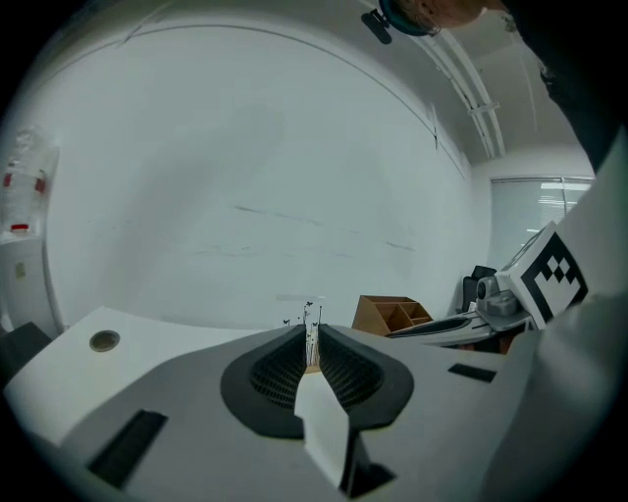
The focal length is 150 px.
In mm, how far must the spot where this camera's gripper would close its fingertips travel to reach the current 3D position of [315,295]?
497

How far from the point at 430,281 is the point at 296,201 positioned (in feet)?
3.837

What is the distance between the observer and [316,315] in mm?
252

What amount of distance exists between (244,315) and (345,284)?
1.421 ft

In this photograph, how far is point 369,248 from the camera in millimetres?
676

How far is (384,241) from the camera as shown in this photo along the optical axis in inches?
27.96

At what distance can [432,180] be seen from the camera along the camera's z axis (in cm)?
86.6

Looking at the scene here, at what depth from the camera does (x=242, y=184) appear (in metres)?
0.438

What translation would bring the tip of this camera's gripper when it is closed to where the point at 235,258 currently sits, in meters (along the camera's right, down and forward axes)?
(-0.269, -0.031, 0.349)

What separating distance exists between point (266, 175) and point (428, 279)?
4.116 feet

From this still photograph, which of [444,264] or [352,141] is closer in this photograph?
[352,141]

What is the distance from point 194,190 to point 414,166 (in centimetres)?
114.9

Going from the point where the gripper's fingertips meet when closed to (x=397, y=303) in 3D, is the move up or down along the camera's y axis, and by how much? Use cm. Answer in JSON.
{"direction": "down", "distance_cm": 8.8}

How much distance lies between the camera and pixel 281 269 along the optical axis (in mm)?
524

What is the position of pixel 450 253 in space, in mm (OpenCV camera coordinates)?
(1302, 18, 1121)

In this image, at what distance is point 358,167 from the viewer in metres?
0.600

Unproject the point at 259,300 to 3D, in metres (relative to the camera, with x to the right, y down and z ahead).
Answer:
(-0.199, 0.178, 0.504)

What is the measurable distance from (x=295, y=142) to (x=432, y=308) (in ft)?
5.193

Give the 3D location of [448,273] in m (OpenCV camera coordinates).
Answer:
(1.322, 0.212, 1.156)

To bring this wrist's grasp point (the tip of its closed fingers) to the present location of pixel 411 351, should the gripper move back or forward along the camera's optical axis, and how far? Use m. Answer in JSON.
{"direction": "back", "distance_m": 0.056}

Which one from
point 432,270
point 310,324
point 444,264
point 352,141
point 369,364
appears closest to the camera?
point 369,364

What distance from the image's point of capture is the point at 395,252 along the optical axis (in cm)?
75.9

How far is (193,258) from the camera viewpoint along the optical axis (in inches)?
15.84

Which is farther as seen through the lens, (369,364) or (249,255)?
(249,255)

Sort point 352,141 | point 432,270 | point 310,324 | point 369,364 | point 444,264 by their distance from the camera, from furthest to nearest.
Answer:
1. point 444,264
2. point 432,270
3. point 352,141
4. point 310,324
5. point 369,364

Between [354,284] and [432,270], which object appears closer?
[354,284]

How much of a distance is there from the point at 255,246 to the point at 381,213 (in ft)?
1.938
